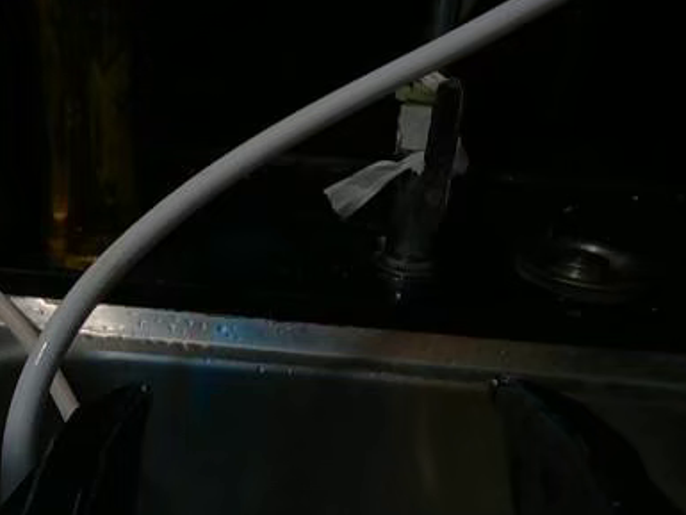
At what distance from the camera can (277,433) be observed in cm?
39.0

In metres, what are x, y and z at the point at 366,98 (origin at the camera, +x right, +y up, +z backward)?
(0.008, 0.061, -0.284)

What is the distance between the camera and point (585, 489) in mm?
83

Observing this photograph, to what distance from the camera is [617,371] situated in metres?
0.395

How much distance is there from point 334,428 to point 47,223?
20.4 cm

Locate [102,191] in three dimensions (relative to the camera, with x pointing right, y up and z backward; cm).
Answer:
(-13.4, 3.7, -39.2)

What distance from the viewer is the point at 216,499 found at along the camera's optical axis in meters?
0.404

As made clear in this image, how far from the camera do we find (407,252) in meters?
0.423

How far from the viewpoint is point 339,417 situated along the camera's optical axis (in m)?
0.387

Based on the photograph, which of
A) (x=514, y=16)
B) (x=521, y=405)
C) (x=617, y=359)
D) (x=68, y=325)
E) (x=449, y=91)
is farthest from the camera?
(x=617, y=359)

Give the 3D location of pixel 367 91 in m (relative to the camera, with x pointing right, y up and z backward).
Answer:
(0.009, 0.064, -0.284)

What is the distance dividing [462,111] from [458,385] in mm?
141

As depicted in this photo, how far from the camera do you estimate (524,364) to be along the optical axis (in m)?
0.393

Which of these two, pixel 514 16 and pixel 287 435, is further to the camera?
pixel 287 435

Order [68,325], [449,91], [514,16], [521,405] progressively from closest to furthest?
[521,405], [68,325], [514,16], [449,91]

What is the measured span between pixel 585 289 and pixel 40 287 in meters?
0.310

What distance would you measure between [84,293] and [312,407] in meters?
0.172

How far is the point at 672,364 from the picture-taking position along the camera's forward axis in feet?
1.320

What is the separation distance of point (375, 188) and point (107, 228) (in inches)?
6.03

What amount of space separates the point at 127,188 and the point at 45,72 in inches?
2.99

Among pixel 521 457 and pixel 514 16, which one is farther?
pixel 514 16

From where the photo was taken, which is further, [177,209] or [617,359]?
[617,359]

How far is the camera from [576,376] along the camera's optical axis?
391 millimetres
